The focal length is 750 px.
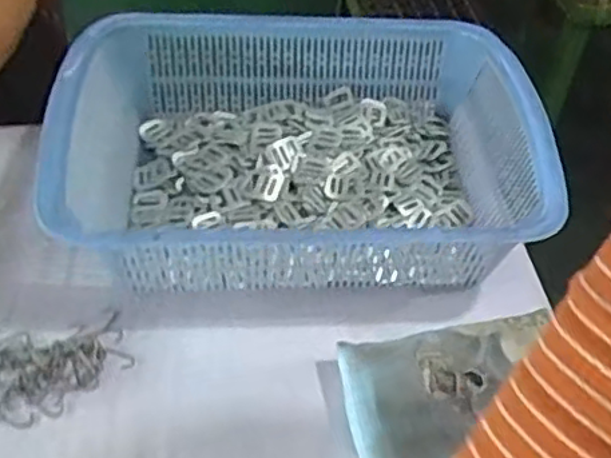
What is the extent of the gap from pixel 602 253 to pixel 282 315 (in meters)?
0.297

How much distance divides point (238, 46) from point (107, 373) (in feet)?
0.981

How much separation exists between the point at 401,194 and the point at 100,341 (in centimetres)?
26.1

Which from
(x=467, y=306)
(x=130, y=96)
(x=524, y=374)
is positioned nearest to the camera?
(x=524, y=374)

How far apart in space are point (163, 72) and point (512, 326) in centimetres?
36.7

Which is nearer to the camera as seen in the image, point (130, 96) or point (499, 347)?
point (499, 347)

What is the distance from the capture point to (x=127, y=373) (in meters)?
0.522

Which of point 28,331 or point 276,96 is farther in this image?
point 276,96

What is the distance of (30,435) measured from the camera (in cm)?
48.9

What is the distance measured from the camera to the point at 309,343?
54.0 centimetres

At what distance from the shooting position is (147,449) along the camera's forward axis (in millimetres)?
482

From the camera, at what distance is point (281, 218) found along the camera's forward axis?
0.609m

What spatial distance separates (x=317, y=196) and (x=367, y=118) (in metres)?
0.105

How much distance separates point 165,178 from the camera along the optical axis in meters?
0.631

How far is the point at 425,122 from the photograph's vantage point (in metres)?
0.689

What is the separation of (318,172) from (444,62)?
0.160 m

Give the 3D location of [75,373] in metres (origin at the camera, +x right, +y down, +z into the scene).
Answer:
(-0.153, 0.096, 0.516)

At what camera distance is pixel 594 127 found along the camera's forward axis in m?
1.682

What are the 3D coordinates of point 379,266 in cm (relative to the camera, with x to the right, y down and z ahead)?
(5.3, 2.7, 54.4)

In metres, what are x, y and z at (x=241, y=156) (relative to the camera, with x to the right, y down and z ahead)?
(-0.054, -0.062, 0.646)

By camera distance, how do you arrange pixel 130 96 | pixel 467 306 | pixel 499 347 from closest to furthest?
pixel 499 347
pixel 467 306
pixel 130 96

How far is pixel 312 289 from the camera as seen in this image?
0.564m
